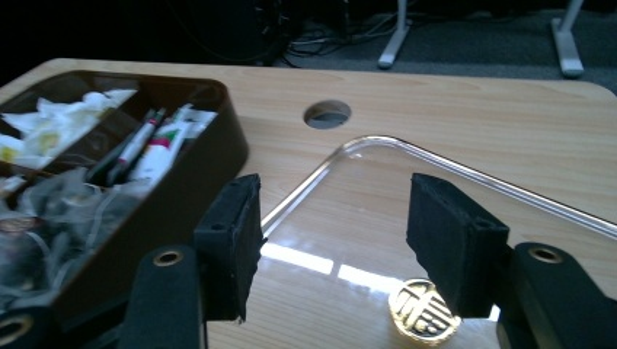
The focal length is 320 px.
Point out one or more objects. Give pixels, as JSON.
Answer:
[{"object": "clear tray", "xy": [379, 146]}]

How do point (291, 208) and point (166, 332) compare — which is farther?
point (291, 208)

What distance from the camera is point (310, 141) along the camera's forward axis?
11.96 inches

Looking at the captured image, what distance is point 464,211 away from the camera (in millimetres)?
75

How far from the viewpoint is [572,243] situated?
200 millimetres

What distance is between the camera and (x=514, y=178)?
240 mm

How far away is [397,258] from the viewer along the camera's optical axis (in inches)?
8.30

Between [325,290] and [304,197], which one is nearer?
[325,290]

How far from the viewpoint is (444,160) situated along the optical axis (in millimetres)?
260

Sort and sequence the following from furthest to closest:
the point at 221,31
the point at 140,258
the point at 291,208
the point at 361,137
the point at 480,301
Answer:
1. the point at 221,31
2. the point at 361,137
3. the point at 291,208
4. the point at 140,258
5. the point at 480,301

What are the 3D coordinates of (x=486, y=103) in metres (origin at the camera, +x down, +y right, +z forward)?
(-0.068, 0.172, 0.303)

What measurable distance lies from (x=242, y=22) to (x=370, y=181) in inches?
59.34

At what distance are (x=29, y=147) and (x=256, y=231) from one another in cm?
29.8

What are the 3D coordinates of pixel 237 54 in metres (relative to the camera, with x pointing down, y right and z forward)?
(-0.612, -0.357, 1.611)

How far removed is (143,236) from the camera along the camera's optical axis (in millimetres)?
198

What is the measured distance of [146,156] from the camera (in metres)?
0.256

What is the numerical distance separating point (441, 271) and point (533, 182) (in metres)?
0.206

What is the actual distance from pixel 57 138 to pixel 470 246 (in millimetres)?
345
